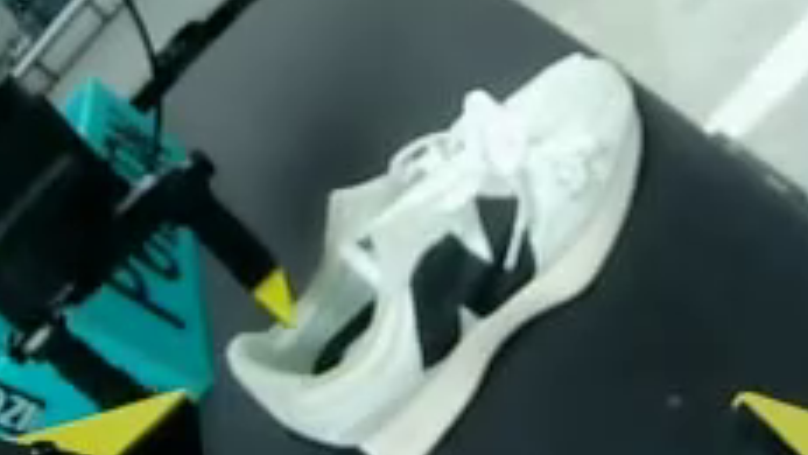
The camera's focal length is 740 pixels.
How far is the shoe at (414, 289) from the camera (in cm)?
42.6
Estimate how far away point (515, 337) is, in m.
0.426
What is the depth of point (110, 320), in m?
0.508
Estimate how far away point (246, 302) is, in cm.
60.6
